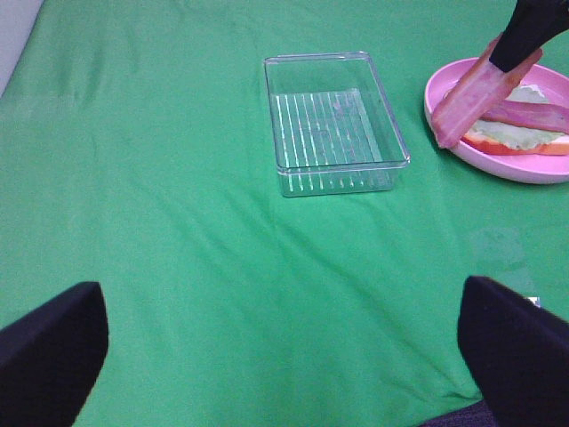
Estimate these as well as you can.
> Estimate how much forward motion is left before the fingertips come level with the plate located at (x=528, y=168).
33 centimeters
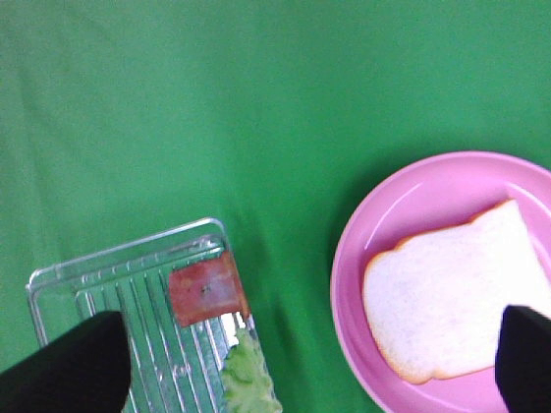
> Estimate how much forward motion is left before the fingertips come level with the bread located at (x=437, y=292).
19 centimeters
